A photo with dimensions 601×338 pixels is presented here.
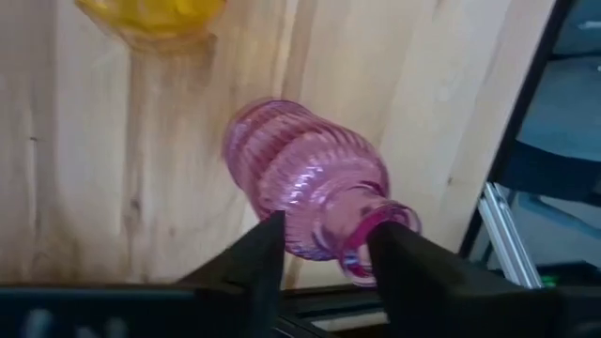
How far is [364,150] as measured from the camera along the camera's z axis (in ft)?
0.38

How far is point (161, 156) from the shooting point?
7.17 inches

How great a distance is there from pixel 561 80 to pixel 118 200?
39.8 cm

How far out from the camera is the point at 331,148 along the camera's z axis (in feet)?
0.36

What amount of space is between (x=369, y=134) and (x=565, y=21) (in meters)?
0.22

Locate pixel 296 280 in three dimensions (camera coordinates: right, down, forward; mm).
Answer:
(-5, 91, 255)

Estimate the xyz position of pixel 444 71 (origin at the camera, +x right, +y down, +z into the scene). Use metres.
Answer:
(0.114, -0.080, 0.241)

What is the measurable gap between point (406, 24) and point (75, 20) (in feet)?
0.65

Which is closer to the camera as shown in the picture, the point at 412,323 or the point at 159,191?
the point at 412,323

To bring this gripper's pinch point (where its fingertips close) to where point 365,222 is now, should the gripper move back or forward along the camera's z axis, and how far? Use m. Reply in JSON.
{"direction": "back", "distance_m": 0.022}

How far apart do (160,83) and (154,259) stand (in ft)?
0.38

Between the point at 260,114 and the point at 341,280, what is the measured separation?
0.585 feet

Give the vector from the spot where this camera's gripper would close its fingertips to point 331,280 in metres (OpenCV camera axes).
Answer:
(0.016, 0.078, 0.161)

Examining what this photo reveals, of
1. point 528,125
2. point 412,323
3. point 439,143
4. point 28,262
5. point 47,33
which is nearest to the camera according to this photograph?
point 412,323

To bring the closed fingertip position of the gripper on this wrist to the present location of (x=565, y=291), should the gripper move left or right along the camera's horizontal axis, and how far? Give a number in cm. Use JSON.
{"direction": "right", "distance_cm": 2.2}

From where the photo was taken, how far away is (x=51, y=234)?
173 mm

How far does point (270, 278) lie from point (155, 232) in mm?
147

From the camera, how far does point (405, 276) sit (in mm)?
76

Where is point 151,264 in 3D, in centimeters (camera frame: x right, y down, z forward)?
(-10.1, 6.2, 20.2)

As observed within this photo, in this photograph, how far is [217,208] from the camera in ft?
0.68

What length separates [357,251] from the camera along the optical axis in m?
0.09

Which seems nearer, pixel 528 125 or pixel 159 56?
pixel 159 56

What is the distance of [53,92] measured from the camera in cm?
15.3

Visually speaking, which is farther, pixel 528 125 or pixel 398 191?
pixel 528 125

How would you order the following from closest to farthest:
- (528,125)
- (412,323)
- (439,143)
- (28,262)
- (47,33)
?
(412,323) → (47,33) → (28,262) → (439,143) → (528,125)

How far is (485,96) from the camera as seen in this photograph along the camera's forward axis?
10.51 inches

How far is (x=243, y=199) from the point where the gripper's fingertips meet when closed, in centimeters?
11.5
